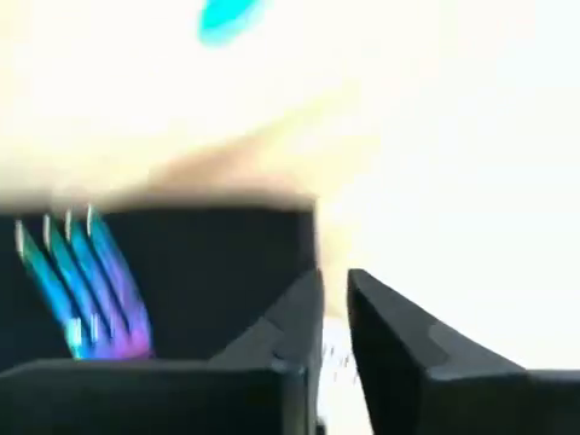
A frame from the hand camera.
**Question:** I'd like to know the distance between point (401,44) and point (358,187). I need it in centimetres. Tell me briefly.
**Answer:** Roughly 6.1cm in a straight line.

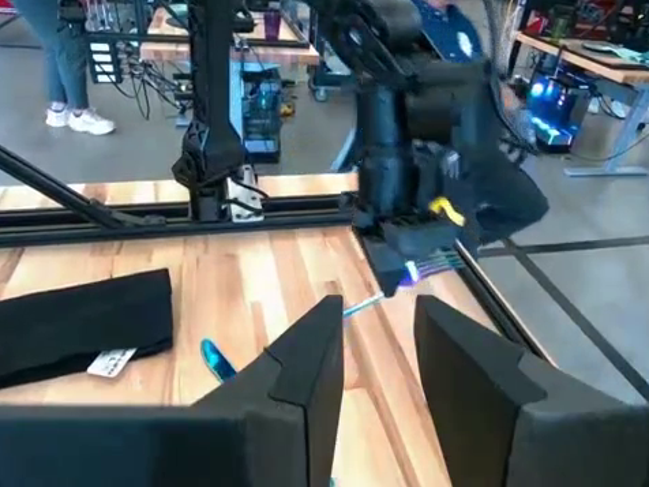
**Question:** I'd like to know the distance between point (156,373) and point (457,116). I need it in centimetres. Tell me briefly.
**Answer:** Roughly 40.8cm in a straight line.

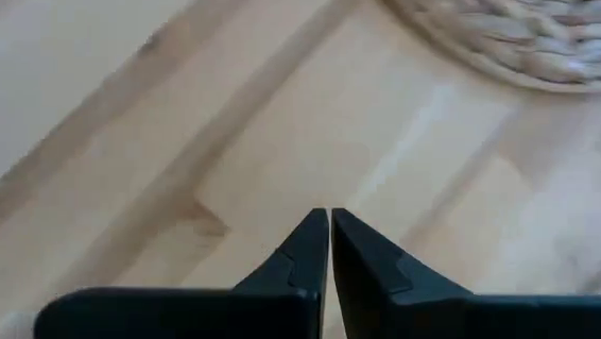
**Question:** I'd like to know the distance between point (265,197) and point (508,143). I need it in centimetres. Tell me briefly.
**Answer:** Roughly 14.8cm in a straight line.

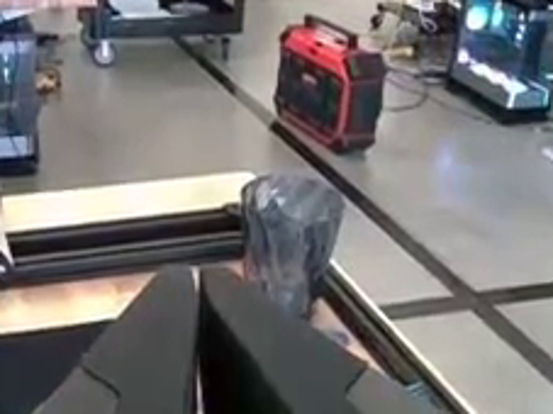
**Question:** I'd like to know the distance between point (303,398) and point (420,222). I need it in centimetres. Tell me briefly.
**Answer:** Roughly 277.5cm in a straight line.

